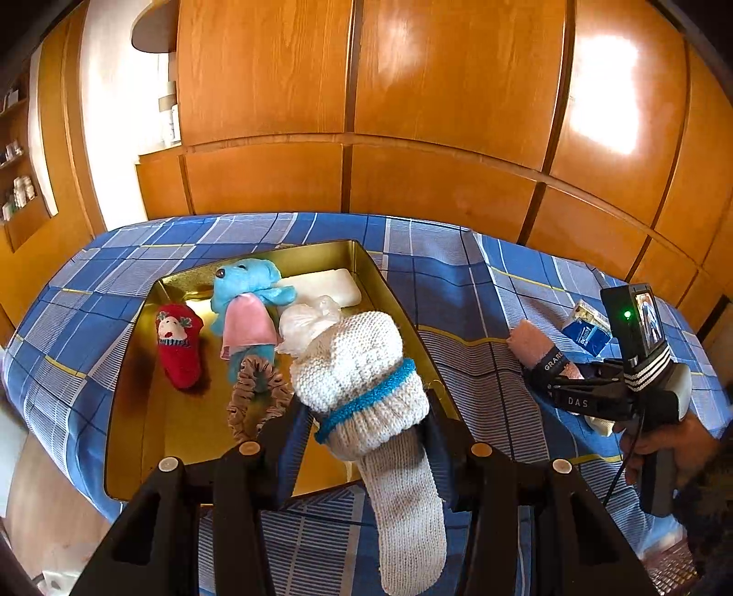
spatial distance the surface at (237, 481) to the surface at (581, 161): 66.2 cm
the surface at (237, 481) vs the surface at (506, 139) farther: The surface at (506, 139)
the surface at (514, 162) z distance from camera: 41.4 cm
dist the surface at (533, 422) to the surface at (506, 139): 46.5 cm
sensor-to-surface at (533, 422) distance: 22.5 cm
sensor-to-surface at (366, 203) distance: 52.2 cm
the surface at (581, 161) z distance from camera: 36.6 cm
the surface at (586, 309) distance to camera: 29.4 cm
